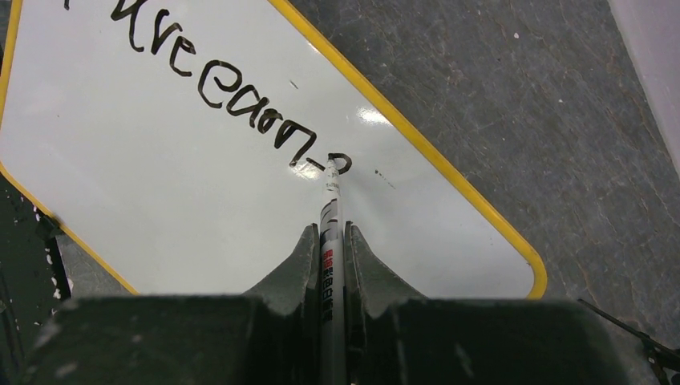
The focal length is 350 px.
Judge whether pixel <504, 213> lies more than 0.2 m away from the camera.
Yes.
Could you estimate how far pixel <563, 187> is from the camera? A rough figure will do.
0.42 m.
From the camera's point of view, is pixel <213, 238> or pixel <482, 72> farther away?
Pixel <482, 72>.
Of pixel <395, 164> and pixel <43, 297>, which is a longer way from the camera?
Pixel <43, 297>.
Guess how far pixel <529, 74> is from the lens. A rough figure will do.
0.43 m.
